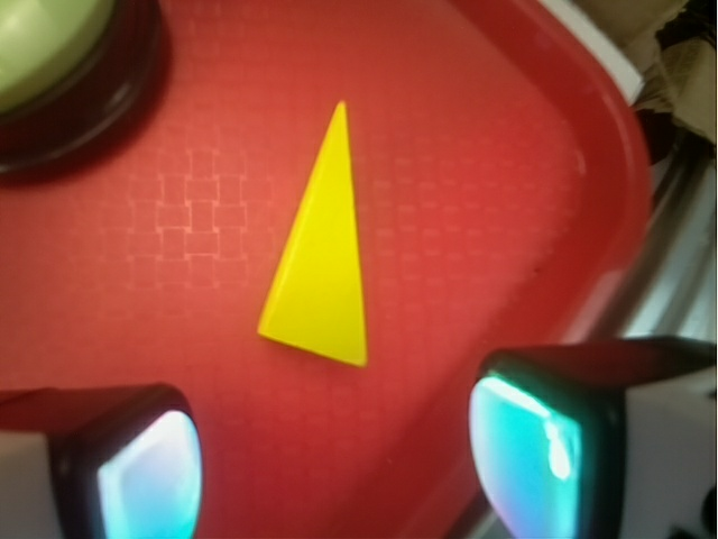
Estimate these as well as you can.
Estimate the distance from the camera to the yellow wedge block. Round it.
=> approximately 9 cm
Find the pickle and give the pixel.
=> pickle not found
